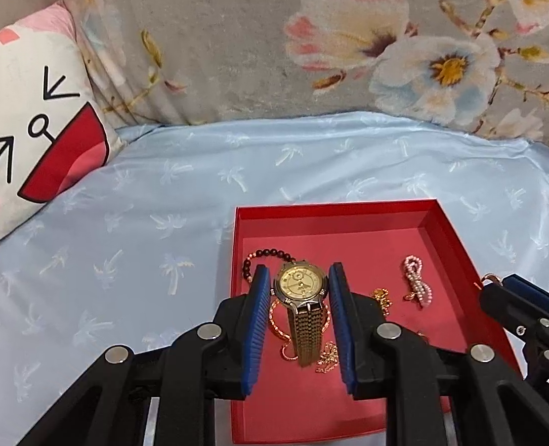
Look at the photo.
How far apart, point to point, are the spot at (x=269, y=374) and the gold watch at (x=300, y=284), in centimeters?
Roughly 17.6 cm

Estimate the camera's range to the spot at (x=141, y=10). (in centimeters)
Roughly 36.1 cm

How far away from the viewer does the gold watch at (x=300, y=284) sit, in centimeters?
Roughly 12.1 cm

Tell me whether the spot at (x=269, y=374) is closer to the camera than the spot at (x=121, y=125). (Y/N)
Y

